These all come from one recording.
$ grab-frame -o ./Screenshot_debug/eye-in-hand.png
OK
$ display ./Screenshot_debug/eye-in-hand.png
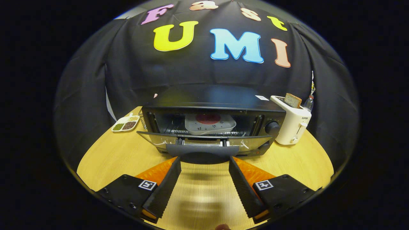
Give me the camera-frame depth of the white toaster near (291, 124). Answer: 10.5 inches.
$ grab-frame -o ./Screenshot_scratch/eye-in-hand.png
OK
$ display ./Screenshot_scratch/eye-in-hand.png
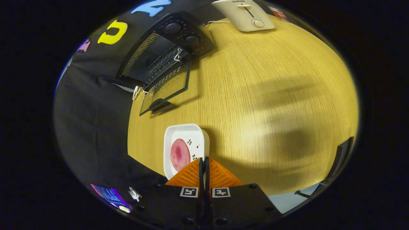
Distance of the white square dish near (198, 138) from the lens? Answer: 7.0 inches.
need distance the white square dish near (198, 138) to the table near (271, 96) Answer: 5.9 inches.
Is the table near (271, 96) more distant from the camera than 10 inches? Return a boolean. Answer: False
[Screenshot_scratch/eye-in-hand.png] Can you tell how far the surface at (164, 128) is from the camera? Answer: 11.2 inches.
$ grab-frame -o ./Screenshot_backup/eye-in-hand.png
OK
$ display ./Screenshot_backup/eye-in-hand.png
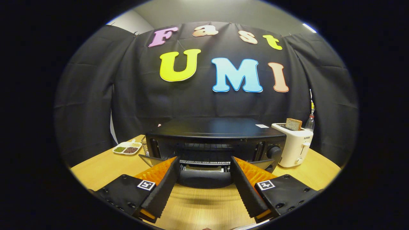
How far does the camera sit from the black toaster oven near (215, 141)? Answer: 7.2 inches.
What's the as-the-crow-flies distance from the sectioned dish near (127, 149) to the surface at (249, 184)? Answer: 20.5 inches.
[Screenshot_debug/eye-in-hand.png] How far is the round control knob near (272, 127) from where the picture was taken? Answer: 7.7 inches.
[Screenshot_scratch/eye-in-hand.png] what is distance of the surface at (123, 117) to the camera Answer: 33.0 inches.
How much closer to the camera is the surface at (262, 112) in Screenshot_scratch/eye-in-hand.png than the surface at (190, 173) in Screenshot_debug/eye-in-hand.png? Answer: 3.1 inches.
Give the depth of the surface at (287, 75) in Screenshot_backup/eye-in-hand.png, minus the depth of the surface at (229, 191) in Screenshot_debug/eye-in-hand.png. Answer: 17.1 inches.
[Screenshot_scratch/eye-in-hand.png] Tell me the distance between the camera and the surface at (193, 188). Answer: 2.6 inches.
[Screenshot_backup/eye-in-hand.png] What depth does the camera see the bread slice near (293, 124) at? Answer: 12.9 inches.
